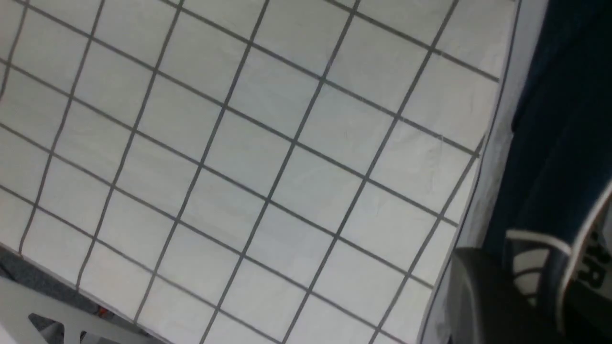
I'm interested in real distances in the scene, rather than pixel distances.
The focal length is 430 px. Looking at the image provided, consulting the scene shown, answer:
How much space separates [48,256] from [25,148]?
7.8cm

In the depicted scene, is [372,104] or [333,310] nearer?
[372,104]

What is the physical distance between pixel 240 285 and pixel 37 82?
7.57 inches

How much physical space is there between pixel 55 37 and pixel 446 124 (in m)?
0.25

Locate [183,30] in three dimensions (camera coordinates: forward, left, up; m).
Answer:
(0.266, 0.081, 0.092)

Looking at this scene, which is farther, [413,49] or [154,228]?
[154,228]

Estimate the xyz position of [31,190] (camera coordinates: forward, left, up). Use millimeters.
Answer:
(304, 198, -8)

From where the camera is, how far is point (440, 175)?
248mm

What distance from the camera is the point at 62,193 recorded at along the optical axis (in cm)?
30.0

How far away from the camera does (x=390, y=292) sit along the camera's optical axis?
0.868 feet

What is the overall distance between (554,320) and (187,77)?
243 millimetres

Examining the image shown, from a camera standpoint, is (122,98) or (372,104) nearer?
(372,104)

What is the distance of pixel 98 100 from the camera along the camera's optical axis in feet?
0.93

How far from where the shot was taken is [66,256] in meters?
0.31

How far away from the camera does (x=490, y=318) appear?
8.3 cm

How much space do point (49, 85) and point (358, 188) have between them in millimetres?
216

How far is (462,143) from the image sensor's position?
243 millimetres

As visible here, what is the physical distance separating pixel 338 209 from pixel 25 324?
25.4 centimetres

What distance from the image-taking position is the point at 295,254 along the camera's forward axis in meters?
0.27

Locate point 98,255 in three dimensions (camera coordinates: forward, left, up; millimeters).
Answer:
(301, 149, -52)

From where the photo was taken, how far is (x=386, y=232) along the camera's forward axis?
0.852 feet
